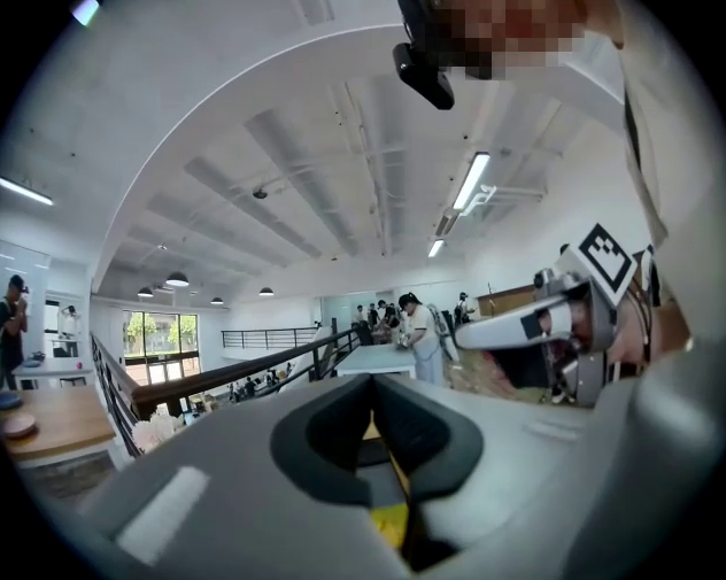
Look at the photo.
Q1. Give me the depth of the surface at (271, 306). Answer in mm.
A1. Looks like 6214 millimetres.

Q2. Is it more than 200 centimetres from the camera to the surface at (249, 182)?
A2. yes

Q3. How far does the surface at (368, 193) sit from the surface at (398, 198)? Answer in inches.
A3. Just about 24.6 inches.

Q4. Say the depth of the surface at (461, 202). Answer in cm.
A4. About 243.4 centimetres.

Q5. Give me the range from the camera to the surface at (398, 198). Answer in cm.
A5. Estimated at 330.0 centimetres.

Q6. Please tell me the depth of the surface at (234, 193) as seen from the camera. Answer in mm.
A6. Its depth is about 2747 millimetres.

